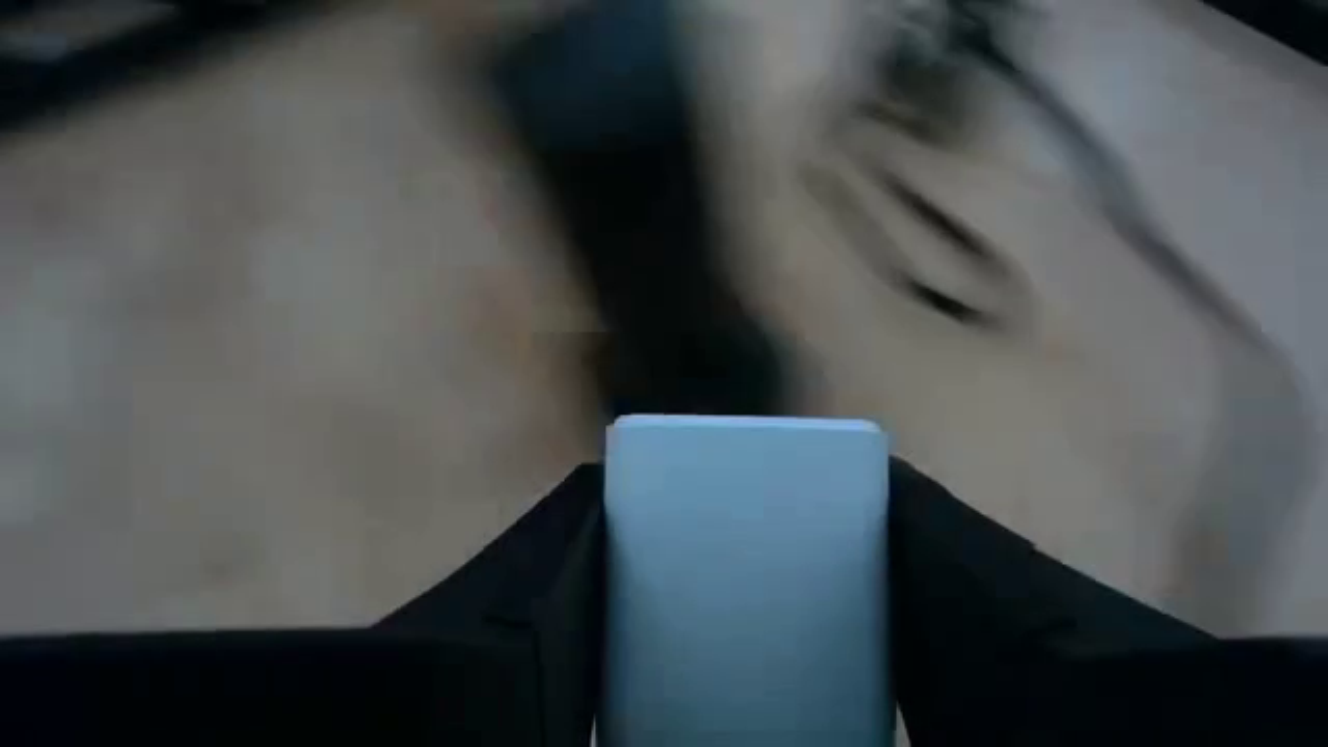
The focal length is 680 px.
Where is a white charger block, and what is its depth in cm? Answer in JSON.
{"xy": [743, 496], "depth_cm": 8.7}
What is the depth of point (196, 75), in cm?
50.0
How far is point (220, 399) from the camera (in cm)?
31.5
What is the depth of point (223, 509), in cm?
28.0
